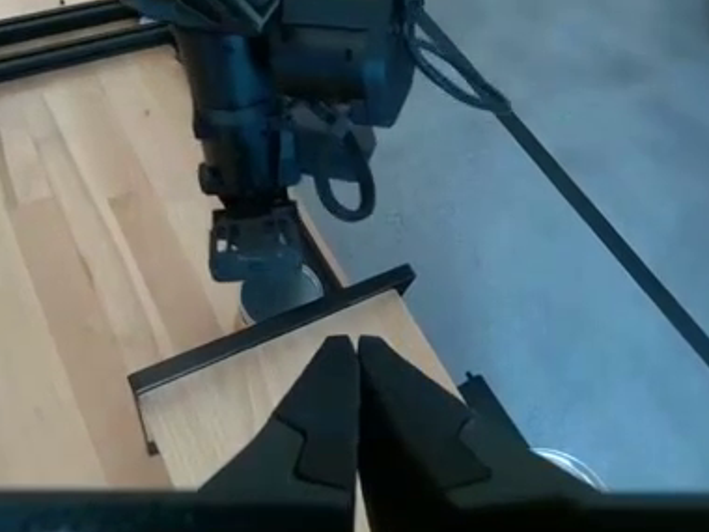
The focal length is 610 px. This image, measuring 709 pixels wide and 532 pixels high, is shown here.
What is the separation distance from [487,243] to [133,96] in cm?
125.7

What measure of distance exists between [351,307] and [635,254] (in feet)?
5.377

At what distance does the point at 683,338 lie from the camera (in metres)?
1.749

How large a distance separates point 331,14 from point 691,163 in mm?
2124

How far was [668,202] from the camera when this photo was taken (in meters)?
2.000

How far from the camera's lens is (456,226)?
1.752m

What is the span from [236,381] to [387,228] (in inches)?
52.18

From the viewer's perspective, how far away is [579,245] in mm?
1825

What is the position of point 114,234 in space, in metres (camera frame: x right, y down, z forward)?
(-0.237, -0.031, 0.575)

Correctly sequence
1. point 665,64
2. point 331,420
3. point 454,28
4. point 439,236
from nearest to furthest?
point 331,420 < point 439,236 < point 454,28 < point 665,64

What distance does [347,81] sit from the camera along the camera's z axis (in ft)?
1.036

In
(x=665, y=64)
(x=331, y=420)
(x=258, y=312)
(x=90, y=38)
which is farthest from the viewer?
(x=665, y=64)

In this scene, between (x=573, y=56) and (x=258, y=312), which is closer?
(x=258, y=312)

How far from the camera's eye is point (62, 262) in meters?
0.547

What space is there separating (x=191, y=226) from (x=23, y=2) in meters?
0.375

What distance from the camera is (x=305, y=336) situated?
1.357ft

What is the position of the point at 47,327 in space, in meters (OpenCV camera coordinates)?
(-0.274, 0.055, 0.514)

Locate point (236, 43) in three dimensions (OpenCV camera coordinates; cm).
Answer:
(-6.5, -12.0, 32.3)

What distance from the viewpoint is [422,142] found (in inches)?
73.95

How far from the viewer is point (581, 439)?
5.013 ft

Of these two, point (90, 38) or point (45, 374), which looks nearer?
point (45, 374)

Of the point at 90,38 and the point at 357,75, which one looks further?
the point at 90,38

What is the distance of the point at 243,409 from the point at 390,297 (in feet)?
0.441
